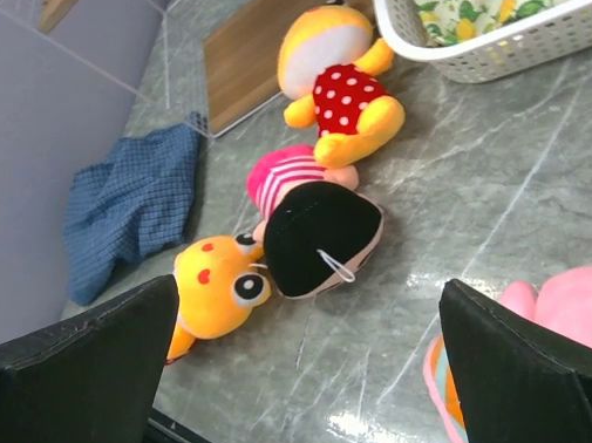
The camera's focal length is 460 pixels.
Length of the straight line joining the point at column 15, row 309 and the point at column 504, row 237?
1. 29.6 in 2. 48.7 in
1

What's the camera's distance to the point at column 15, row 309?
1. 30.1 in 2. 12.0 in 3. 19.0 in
1

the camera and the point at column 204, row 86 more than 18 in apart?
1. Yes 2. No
1

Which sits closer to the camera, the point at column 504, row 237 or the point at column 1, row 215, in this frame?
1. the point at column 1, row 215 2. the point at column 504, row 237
2

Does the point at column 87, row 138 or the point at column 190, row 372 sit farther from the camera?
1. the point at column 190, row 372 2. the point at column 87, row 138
2

